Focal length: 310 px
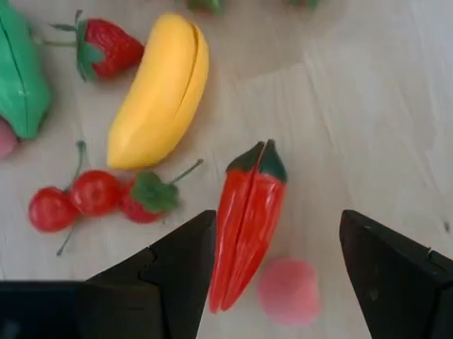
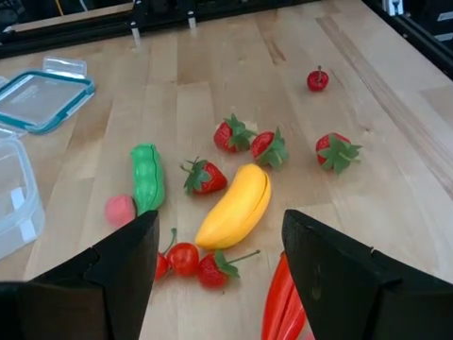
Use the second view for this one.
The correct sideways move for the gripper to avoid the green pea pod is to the right.
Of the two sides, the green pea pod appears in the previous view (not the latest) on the left.
